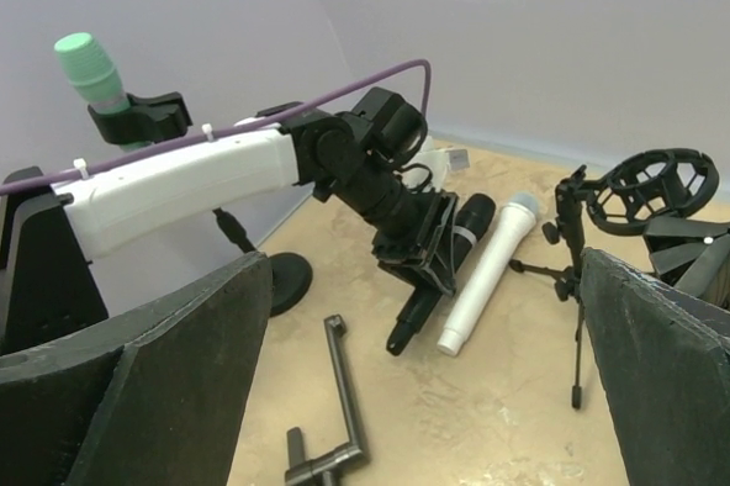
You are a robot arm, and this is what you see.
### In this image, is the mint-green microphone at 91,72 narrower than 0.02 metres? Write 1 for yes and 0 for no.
0

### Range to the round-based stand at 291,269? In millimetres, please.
Roughly 774 millimetres from the viewpoint.

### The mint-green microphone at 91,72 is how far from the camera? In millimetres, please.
523 millimetres or so.

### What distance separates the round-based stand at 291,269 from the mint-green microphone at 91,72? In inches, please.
Approximately 14.4 inches.

